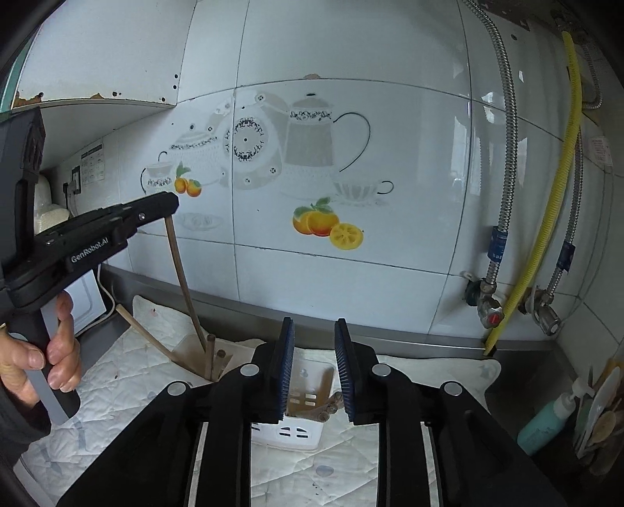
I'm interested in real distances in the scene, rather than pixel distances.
I want to know how far pixel 130,348 is from pixel 324,71. Just about 62.2 cm.
Looking at this photo, is pixel 130,348 farther from the camera than pixel 173,132? True or false? True
Estimate depth: pixel 405,229. It's about 29.9 cm away.
How much deeper does pixel 185,133 sit in the image than pixel 324,71? 7.7 cm.
how far away is pixel 273,112 from the camera in this shot Roughly 27.8 cm from the viewpoint.
Distance between pixel 185,133 and pixel 405,229 please It's about 37.6 cm.
Could you estimate how far pixel 377,458 is from the camera? 25.1 cm.
Measure pixel 273,112 to pixel 173,132, straight line. Roughly 19.3 cm in a straight line.
